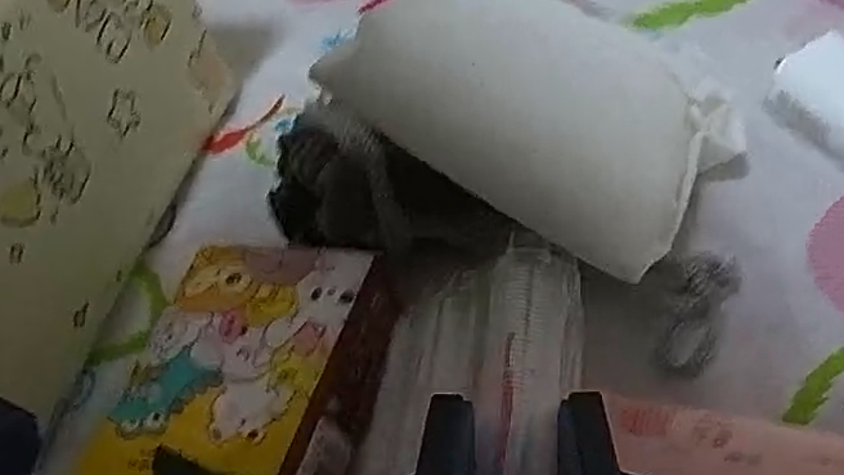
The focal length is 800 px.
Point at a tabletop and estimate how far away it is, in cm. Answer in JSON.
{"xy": [715, 35], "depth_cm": 24.1}
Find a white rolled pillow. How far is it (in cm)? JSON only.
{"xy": [532, 137], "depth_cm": 14.3}
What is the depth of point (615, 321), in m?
0.176
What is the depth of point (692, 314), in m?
0.173
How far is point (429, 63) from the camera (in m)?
0.143
